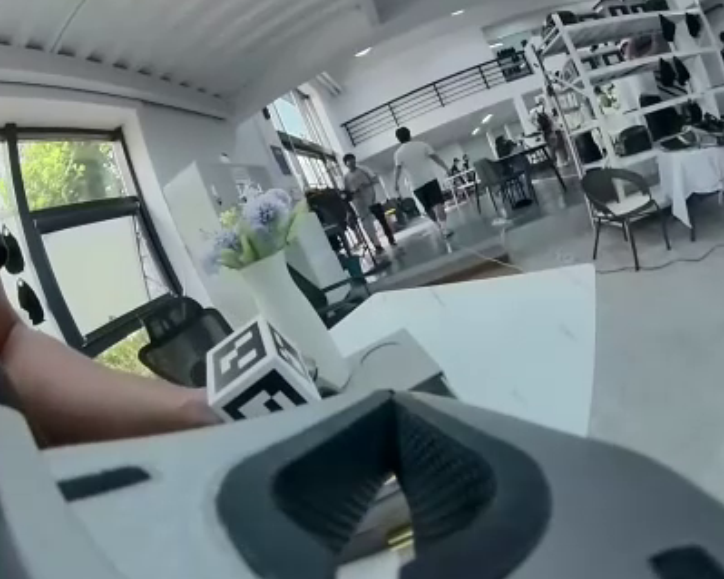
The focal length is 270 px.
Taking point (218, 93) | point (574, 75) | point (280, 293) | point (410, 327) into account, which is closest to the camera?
point (280, 293)

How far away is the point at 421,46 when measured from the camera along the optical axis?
312.7 cm

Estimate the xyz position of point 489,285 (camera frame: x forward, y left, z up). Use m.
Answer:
(0.652, -0.322, 0.005)

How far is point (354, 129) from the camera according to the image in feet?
12.81

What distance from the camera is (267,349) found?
0.22m

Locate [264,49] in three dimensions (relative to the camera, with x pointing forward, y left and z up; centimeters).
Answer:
(201.4, 101.6, 223.2)

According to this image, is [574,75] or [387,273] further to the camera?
[387,273]

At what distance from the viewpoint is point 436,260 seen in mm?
2758

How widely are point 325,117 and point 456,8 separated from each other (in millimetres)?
2633

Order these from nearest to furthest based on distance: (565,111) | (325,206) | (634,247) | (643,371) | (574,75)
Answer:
(643,371) < (634,247) < (574,75) < (565,111) < (325,206)

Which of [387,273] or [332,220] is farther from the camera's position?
[332,220]

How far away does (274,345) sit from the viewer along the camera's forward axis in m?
0.22

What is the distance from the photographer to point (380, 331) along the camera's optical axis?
72.0 centimetres

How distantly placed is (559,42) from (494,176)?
1.87 metres

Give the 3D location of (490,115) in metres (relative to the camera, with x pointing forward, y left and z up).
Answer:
(3.466, -1.969, 2.718)

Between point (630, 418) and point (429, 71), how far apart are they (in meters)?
4.58

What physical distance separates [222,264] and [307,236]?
249.1cm

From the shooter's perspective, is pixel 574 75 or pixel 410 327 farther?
pixel 574 75

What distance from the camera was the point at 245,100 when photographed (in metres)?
2.54

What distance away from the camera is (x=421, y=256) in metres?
3.05

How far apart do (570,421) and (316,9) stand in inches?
119.53

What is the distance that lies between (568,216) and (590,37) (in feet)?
6.10

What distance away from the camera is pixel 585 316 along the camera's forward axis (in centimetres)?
36.7
